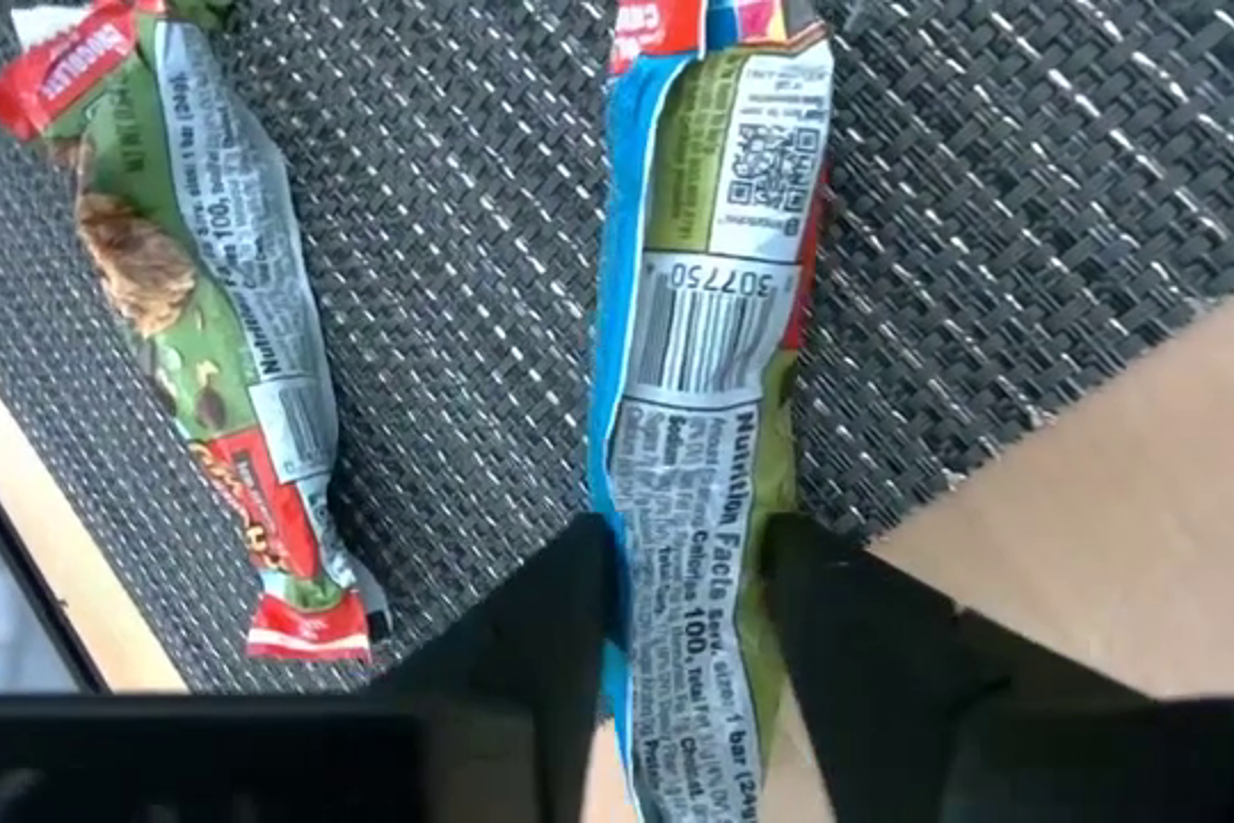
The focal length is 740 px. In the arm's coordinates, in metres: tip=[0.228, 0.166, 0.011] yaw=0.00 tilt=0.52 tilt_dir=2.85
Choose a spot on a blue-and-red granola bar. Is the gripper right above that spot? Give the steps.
Blue-and-red granola bar: at (688, 392)
Where the gripper would land: (690, 540)
Offset right in the image ≈ 0.004 m
Offset up in the image ≈ 0.025 m
Image right, in the arm's axes = (cos(yaw), sin(yaw)) = (cos(0.00), sin(0.00)) = (1.000, 0.000)
Image up, in the arm's axes = (-sin(yaw), cos(yaw)) = (0.000, 1.000)
Move = offset right × image right + offset up × image up = 0.004 × (1.000, 0.000) + 0.025 × (0.000, 1.000) = (0.004, 0.025) m
Target = tip + move = (0.228, 0.166) + (0.004, 0.025) = (0.232, 0.191) m
Distance to move = √(0.004² + 0.025²) = 0.025 m
Lined up (within 0.02 m)? 0.025 ≥ 0.02, so no
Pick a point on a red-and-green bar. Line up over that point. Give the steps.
Red-and-green bar: at (204, 344)
Where the gripper would land: (690, 540)
Offset right in the image ≈ -0.095 m
Offset up in the image ≈ 0.025 m
Image right, in the arm's axes = (cos(yaw), sin(yaw)) = (cos(0.00), sin(0.00)) = (1.000, 0.000)
Image up, in the arm's axes = (-sin(yaw), cos(yaw)) = (0.000, 1.000)
Move = offset right × image right + offset up × image up = -0.095 × (1.000, 0.000) + 0.025 × (0.000, 1.000) = (-0.095, 0.025) m
Target = tip + move = (0.228, 0.166) + (-0.095, 0.025) = (0.133, 0.191) m
Distance to move = √((-0.095)² + 0.025²) = 0.098 m
Lined up already (within 0.02 m)? 0.098 ≥ 0.02, so no
